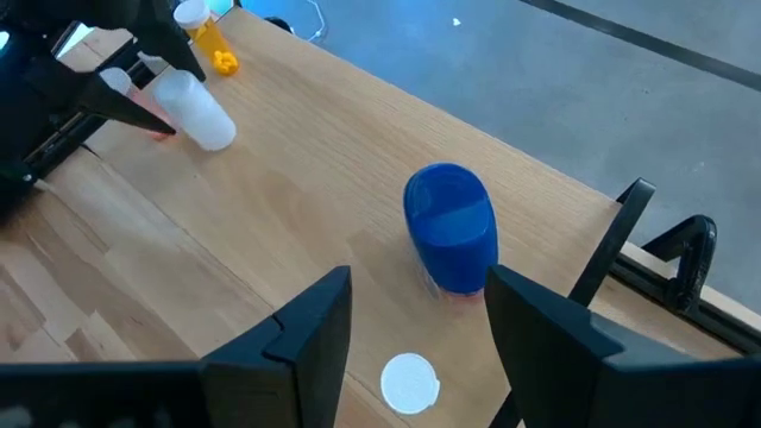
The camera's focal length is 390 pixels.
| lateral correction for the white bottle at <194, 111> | Left. |
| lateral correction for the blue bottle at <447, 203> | Right. |
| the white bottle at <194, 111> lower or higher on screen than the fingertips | Higher. |
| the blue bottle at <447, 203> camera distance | 17.9 cm. |
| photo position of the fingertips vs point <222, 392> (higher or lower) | Higher. |
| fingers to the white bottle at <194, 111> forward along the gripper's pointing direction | 19.6 cm. |
